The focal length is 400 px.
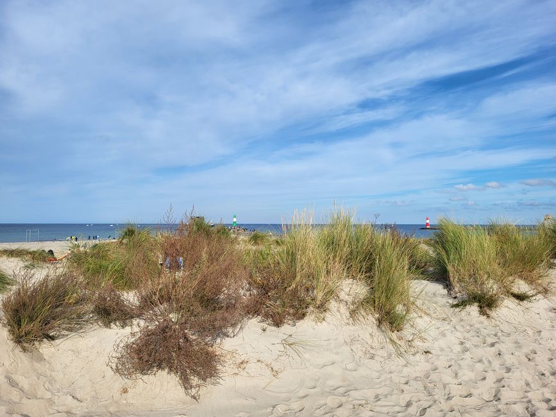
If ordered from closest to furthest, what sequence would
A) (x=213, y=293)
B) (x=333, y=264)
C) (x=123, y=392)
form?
(x=123, y=392)
(x=213, y=293)
(x=333, y=264)

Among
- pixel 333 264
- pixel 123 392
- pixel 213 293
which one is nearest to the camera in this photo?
pixel 123 392

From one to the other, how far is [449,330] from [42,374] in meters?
6.13

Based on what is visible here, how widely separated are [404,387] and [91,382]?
3969mm

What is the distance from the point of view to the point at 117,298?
5.57 m

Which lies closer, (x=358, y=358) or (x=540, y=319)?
(x=358, y=358)

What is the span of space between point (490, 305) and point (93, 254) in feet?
26.5

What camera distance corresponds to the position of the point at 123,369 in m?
4.96

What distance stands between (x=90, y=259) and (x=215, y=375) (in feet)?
13.5

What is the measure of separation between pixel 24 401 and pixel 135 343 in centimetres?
125

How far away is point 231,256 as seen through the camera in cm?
679

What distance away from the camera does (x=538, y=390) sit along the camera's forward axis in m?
5.14

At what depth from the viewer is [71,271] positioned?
6.02 m

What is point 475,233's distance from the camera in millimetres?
8750

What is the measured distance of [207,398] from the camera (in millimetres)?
4773

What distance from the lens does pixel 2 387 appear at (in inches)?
176

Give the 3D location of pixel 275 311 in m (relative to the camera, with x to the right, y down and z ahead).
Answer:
(-0.04, 1.61, 6.20)

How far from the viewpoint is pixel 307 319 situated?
6.38 meters

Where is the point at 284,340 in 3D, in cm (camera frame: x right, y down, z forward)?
(9, 195, 584)

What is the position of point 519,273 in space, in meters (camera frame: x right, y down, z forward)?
(5.19, 1.40, 8.55)

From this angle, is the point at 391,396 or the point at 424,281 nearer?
the point at 391,396

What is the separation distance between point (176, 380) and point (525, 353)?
17.3 feet
